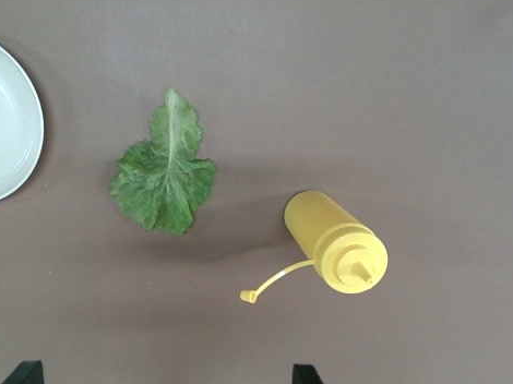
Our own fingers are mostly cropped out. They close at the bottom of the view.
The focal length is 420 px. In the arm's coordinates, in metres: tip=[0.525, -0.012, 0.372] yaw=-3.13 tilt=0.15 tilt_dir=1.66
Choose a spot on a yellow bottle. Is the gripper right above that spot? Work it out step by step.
Yellow bottle: at (344, 251)
Spot straight below the gripper: (184, 190)
Gap right in the image ≈ 0.144 m
Gap up in the image ≈ -0.025 m
Image right, in the arm's axes = (cos(yaw), sin(yaw)) = (cos(-3.13), sin(-3.13)) = (-1.000, -0.012)
Image up, in the arm's axes = (-sin(yaw), cos(yaw)) = (0.012, -1.000)
Move = gap right × image right + gap up × image up = 0.144 × (-1.000, -0.012) + (-0.025) × (0.012, -1.000) = (-0.144, 0.023) m
Goal = tip + move = (0.525, -0.012) + (-0.144, 0.023) = (0.381, 0.011) m
Distance to move = √((-0.144)² + 0.023²) = 0.146 m
Lined up (within 0.02 m)? 0.146 ≥ 0.02, so no
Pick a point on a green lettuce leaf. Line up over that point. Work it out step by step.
Green lettuce leaf: at (162, 183)
Spot straight below the gripper: (184, 190)
Gap right in the image ≈ -0.027 m
Gap up in the image ≈ 0.010 m
Image right, in the arm's axes = (cos(yaw), sin(yaw)) = (cos(-3.13), sin(-3.13)) = (-1.000, -0.012)
Image up, in the arm's axes = (-sin(yaw), cos(yaw)) = (0.012, -1.000)
Move = gap right × image right + gap up × image up = -0.027 × (-1.000, -0.012) + 0.010 × (0.012, -1.000) = (0.027, -0.010) m
Goal = tip + move = (0.525, -0.012) + (0.027, -0.010) = (0.552, -0.022) m
Distance to move = √(0.027² + (-0.010)²) = 0.029 m
Lined up to begin with (within 0.02 m)? 0.029 ≥ 0.02, so no
